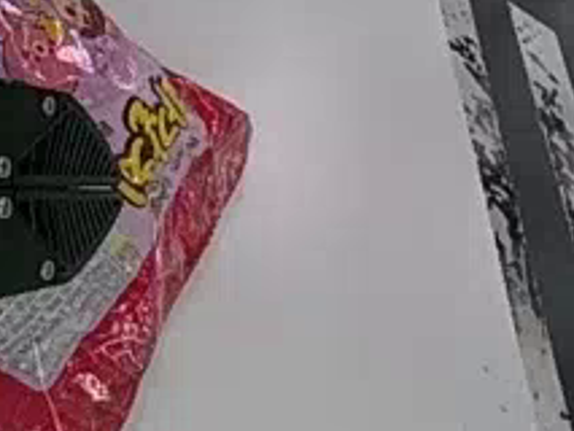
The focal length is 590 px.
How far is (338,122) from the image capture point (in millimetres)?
369

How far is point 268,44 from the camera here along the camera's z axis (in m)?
0.355

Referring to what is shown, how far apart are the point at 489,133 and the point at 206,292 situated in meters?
1.955

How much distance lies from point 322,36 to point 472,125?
1724 mm

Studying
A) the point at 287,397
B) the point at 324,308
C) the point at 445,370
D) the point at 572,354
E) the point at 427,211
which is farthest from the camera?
the point at 572,354

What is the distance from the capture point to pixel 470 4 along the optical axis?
2324 millimetres

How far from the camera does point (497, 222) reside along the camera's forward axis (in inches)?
73.74

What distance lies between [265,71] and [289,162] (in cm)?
6.0

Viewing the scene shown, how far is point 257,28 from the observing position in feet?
1.163

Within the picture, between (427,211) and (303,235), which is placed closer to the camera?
(303,235)

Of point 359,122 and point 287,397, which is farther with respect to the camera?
point 359,122

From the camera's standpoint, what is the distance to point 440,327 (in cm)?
36.0

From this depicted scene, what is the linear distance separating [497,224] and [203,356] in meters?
1.755

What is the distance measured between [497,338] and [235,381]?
0.205 m

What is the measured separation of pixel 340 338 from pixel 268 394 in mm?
55

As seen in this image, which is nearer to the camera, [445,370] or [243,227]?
[243,227]

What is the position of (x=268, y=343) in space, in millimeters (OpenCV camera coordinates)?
(-9, 60, 281)

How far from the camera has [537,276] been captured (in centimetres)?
191.1

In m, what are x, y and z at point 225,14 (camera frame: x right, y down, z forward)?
(-0.037, -0.119, 0.341)

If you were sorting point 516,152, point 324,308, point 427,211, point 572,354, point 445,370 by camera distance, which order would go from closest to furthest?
point 324,308 → point 445,370 → point 427,211 → point 572,354 → point 516,152

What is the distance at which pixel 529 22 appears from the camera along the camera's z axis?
2.646 meters

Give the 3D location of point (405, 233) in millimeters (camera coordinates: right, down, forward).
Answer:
(75, 11, 372)

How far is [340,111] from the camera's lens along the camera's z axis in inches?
14.77
